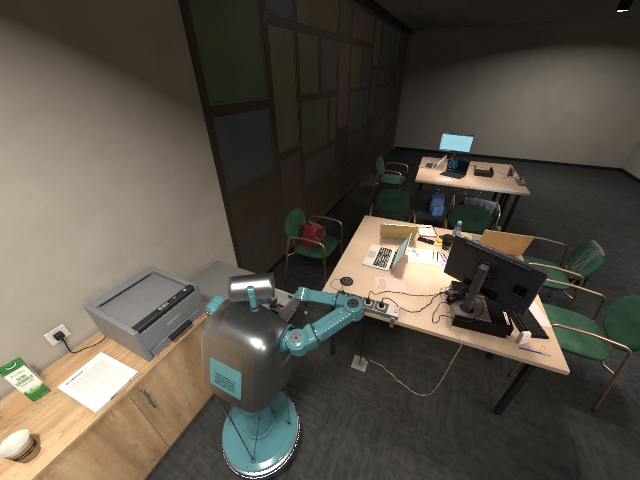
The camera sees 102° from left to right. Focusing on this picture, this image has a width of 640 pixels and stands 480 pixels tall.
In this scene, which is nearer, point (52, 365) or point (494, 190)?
point (52, 365)

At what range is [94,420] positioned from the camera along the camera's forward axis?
3.818 ft

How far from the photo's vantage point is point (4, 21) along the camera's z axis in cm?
99.9

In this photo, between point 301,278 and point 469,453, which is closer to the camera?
point 469,453

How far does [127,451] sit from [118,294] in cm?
82.6

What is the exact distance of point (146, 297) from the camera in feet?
4.963

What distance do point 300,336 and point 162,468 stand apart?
142.5cm

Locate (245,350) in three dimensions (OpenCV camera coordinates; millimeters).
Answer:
(-302, 448, 1055)

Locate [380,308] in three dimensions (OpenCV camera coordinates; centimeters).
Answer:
(39.1, 44.3, 168.1)

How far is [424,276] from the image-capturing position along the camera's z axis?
200.4 cm

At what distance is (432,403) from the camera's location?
75.78 inches

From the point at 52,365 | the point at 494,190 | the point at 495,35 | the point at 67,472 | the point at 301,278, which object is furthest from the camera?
the point at 495,35

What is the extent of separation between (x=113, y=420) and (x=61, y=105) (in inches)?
59.25

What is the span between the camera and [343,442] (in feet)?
5.658

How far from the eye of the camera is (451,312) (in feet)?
5.428

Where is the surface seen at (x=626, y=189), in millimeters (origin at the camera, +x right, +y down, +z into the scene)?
(6365, -1049, 5401)

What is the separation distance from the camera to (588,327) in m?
1.926

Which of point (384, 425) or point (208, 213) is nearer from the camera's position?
point (384, 425)

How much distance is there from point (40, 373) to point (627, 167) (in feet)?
33.665

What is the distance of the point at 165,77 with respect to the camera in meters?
1.579

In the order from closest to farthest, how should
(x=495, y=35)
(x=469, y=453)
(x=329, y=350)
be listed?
(x=469, y=453), (x=329, y=350), (x=495, y=35)

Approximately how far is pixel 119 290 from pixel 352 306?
1362 millimetres

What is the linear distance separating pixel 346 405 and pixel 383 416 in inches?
10.54
